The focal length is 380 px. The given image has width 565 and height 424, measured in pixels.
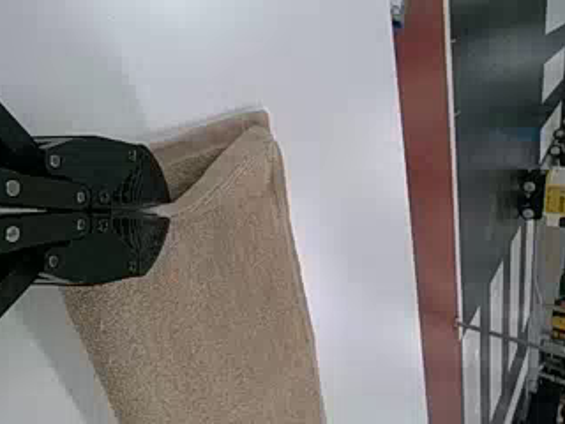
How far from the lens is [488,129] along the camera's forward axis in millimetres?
3488

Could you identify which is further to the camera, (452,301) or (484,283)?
(484,283)

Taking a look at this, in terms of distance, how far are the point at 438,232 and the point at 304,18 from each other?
2.76 metres

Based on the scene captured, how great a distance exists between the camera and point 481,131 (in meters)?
3.34

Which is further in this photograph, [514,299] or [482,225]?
[514,299]

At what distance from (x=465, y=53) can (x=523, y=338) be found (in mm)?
5244

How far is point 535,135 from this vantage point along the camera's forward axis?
17.092ft

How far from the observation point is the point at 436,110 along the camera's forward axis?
2544mm

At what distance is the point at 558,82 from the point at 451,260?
5.25m

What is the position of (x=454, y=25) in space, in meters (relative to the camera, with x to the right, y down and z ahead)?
(1.211, -1.311, 2.614)

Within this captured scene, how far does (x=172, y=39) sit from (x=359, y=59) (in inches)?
7.83

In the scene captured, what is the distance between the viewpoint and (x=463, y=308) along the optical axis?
3.46m

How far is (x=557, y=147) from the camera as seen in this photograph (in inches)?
243.08

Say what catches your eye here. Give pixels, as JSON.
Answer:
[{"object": "towel", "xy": [216, 310]}]

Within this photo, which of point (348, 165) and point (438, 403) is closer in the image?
point (348, 165)

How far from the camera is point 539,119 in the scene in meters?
5.31

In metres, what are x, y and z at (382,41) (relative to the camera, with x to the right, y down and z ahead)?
(0.104, -0.177, 0.391)

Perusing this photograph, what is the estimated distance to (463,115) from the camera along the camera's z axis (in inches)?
115.38
